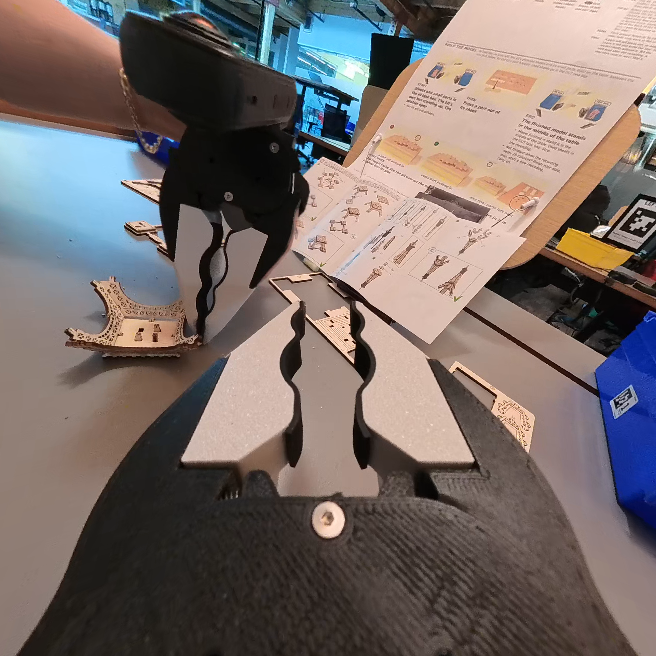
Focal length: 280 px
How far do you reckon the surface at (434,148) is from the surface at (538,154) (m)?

roughly 0.13 m

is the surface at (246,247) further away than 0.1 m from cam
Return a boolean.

True

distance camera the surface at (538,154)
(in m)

Roughly 0.35 m.

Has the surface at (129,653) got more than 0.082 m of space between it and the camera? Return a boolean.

False

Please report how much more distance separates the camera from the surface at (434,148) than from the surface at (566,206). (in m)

0.08 m more distance.

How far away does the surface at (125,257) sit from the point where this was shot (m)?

Approximately 0.29 m.

